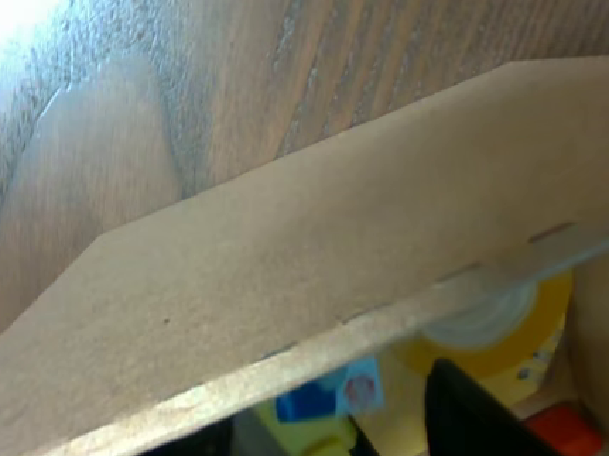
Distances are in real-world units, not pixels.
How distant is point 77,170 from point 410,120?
96mm

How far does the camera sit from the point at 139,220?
138 millimetres

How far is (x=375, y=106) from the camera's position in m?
0.137

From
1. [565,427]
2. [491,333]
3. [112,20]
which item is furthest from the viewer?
[565,427]

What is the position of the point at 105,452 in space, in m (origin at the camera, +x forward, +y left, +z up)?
(0.050, 0.021, -0.024)

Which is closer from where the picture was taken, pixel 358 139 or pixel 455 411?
pixel 455 411

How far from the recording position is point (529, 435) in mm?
63

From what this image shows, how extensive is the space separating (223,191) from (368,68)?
5.5cm

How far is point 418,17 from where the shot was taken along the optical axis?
0.130 metres

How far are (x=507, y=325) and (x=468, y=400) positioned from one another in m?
0.085

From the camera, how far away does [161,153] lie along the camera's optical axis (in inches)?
5.33

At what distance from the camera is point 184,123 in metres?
0.133

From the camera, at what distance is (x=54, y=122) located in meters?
0.129

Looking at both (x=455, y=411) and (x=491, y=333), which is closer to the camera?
(x=455, y=411)

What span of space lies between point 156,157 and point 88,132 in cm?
1.9

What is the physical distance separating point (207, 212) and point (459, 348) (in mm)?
92

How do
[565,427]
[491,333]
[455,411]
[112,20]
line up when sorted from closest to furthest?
[455,411] → [112,20] → [491,333] → [565,427]

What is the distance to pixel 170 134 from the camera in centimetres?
13.4

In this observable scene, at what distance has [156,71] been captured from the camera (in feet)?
0.420

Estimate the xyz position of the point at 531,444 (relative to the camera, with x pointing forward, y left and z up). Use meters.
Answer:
(0.061, -0.031, -0.030)

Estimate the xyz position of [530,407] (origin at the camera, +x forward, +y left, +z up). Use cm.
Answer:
(17.0, -8.6, -6.8)

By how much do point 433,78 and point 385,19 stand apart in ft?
0.074

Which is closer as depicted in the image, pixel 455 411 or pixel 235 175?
pixel 455 411
